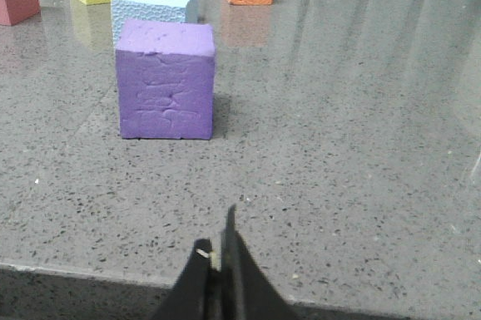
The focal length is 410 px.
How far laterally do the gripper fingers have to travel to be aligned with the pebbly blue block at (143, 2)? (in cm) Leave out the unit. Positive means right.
-5.8

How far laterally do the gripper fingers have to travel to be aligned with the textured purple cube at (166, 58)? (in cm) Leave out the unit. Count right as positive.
-3.1

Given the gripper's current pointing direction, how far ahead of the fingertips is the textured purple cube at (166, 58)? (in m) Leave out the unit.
0.145

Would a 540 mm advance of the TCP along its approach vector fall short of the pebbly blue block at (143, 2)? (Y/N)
N

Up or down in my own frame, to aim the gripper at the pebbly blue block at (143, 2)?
up

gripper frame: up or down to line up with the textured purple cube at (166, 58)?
up

